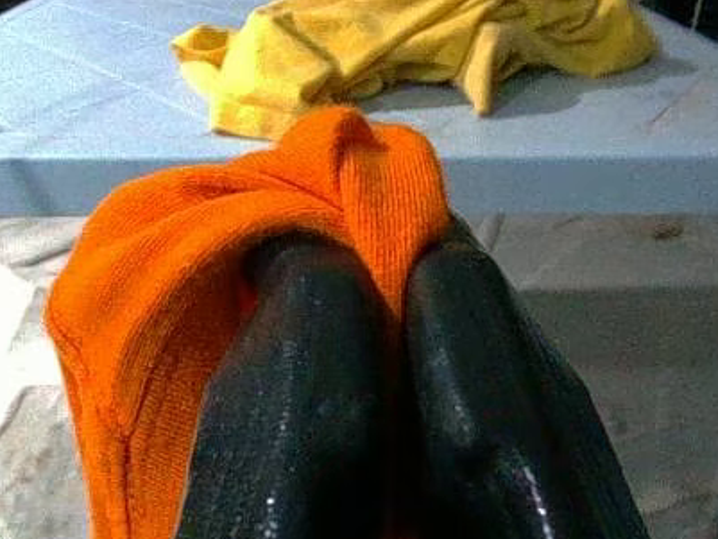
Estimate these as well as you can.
Answer this for the image: the point at 380,192 closer to the camera than the point at 573,167? Yes or no?
yes

What's farther from the viewpoint: the point at 493,133 or the point at 120,525?
The point at 493,133 is more distant.

From the camera's point of view, which is nearer: the point at 462,228 or the point at 188,129?
The point at 462,228, by the look of it.

Estimate how far from the lens the point at 283,11 is. No need to be exact.
Depth: 50 cm.

what's the real distance the point at 120,525 to the point at 188,129
No need to be exact.
It comes to 39 cm.

Distance between the point at 493,133 and the point at 462,228 please
No need to be exact.
Roughly 41 cm.

Distance between the point at 283,11 and the point at 573,167 please
No need to be exact.
22 cm

